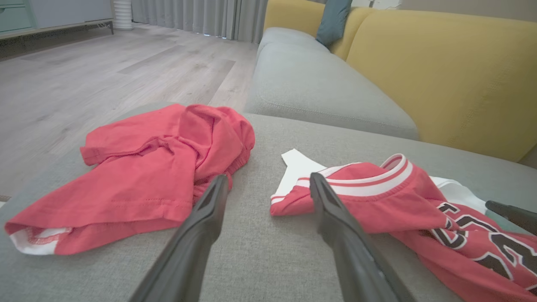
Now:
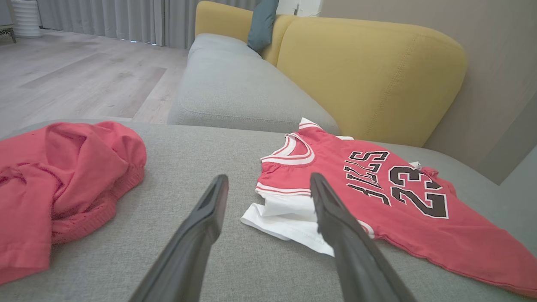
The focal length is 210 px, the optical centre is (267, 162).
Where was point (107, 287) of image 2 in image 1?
[232, 248]
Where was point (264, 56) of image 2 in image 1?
[333, 51]
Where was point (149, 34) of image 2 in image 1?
[221, 28]
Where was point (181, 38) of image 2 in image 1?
[249, 32]
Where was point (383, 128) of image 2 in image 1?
[473, 137]
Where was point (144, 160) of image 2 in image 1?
[253, 144]
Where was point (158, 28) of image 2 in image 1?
[230, 23]
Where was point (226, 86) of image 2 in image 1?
[302, 80]
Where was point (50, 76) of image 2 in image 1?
[141, 64]
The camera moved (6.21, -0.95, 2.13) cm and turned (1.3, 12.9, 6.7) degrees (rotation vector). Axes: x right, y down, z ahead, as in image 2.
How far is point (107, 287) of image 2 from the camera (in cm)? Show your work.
Match in image 1: (232, 248)
Lens distortion: too large to triangulate
Depth ≈ 15.9 cm
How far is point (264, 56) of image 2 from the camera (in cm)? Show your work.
Match in image 1: (333, 51)
Lens distortion: small
With the camera's turn undone = (333, 51) rotated by (-1.3, -12.9, -6.7) degrees = (271, 57)
Parallax in x = 271 - 264 = 7 px, too small to triangulate
Depth ≈ 175.7 cm
